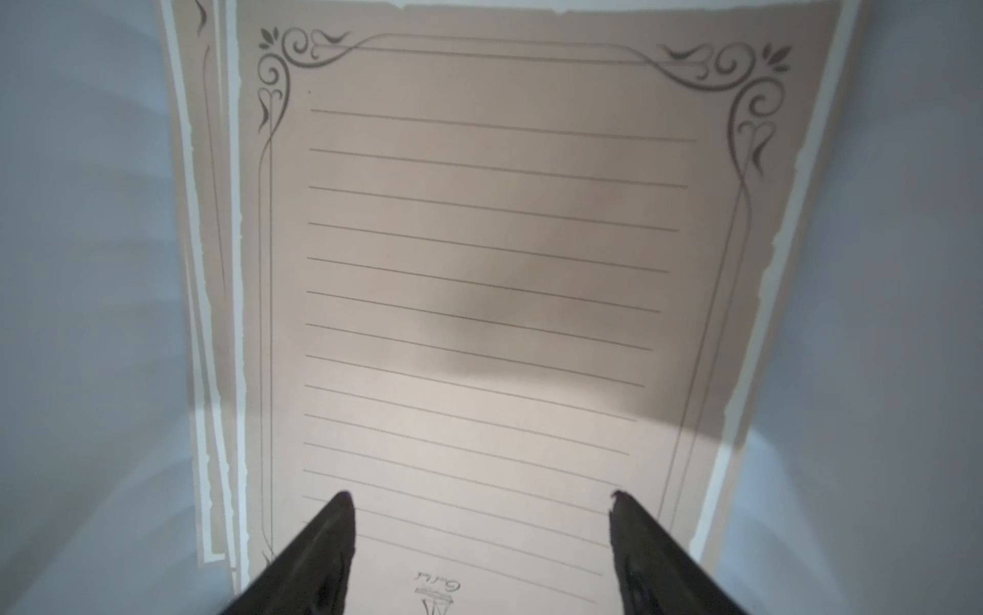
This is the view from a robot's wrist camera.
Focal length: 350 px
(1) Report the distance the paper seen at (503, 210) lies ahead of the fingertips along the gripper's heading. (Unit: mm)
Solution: Looks like 55mm.
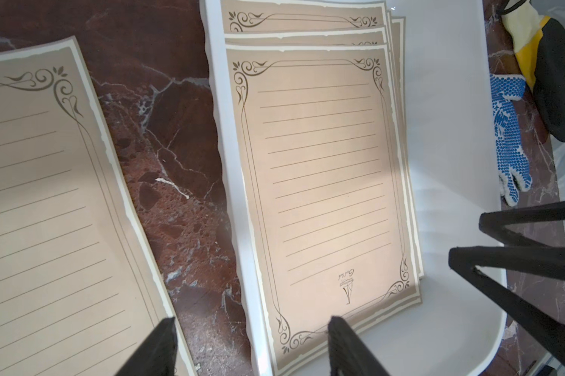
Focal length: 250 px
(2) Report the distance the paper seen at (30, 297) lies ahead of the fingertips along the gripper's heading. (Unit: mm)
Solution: Looks like 49mm.
